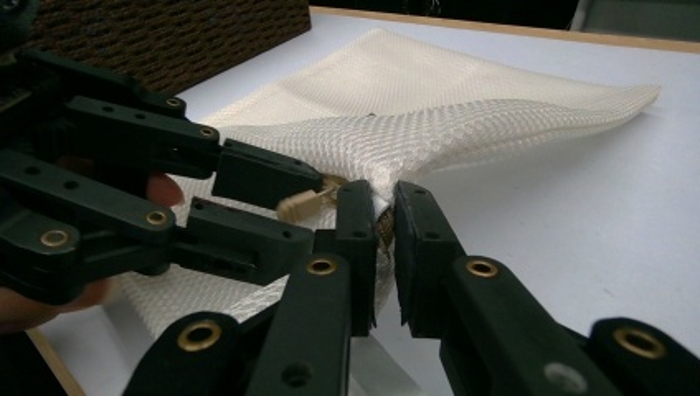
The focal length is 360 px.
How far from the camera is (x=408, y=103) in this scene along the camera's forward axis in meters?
0.321

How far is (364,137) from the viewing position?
155 millimetres

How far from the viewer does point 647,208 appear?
0.213m

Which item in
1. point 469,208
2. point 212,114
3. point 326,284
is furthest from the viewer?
point 212,114

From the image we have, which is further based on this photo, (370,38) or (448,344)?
(370,38)

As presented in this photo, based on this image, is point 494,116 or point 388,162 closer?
point 388,162

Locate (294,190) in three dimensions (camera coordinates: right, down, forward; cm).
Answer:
(-2.4, -0.4, 16.3)

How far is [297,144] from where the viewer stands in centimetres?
17.4

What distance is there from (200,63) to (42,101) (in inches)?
11.97

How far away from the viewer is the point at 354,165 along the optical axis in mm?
139

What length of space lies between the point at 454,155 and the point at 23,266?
15.3cm

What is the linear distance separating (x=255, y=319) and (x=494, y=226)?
7.09 inches

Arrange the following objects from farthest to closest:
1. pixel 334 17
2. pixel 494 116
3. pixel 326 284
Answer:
pixel 334 17, pixel 494 116, pixel 326 284

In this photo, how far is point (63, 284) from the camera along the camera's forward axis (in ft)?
0.354

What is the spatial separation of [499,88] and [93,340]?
35.0 cm

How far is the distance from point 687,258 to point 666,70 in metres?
0.228

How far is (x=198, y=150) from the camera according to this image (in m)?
0.154

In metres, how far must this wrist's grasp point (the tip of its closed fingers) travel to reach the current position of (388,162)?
0.026

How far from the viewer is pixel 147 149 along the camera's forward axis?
147mm

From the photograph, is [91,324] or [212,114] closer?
[91,324]

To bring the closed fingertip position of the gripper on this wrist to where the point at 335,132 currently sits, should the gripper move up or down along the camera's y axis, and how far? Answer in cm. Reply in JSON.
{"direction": "up", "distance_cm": 3.9}

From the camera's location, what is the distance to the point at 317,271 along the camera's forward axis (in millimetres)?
73

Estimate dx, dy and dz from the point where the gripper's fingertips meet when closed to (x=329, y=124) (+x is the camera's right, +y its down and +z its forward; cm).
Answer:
(-1.9, -4.5, 6.7)

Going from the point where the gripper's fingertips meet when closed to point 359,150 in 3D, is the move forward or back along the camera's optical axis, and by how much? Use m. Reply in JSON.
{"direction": "forward", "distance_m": 0.031}

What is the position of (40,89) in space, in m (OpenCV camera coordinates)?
(-0.112, -0.040, 0.129)

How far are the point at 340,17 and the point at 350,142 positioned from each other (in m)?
0.455

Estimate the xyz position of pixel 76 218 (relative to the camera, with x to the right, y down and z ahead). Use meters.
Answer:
(-0.086, 0.006, 0.113)
